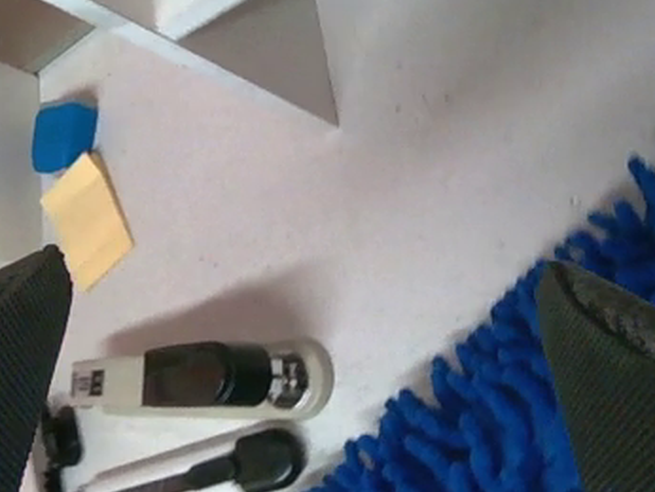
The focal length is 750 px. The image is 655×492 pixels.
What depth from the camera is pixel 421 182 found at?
34.2cm

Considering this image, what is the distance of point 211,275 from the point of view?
40.8cm

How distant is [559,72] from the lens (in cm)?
31.2

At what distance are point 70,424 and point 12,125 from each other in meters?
0.211

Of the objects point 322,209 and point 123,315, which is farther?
point 123,315

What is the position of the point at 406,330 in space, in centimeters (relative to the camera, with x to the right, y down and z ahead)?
(3.5, 3.7, 33.5)

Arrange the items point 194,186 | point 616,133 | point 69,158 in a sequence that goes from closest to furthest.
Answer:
1. point 616,133
2. point 194,186
3. point 69,158

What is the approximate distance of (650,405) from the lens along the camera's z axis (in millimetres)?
105

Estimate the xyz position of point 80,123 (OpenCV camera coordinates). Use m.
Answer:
(-0.161, -0.080, 0.480)

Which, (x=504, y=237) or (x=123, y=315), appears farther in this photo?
(x=123, y=315)

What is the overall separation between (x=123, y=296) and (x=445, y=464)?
0.244 meters

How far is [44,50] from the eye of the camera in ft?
1.713

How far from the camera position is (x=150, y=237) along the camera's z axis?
442mm

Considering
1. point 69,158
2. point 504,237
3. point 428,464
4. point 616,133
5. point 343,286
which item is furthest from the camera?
point 69,158

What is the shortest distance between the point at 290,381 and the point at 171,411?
0.088m

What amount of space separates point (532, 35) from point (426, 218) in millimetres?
93

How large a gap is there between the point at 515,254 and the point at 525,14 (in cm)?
10.7

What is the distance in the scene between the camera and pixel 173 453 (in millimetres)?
395

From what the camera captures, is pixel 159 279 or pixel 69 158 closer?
pixel 159 279

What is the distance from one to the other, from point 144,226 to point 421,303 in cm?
19.1

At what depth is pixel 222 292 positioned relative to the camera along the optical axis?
401mm

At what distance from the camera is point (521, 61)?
12.72 inches

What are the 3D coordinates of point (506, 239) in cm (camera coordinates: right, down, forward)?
(7.5, -0.3, 31.5)
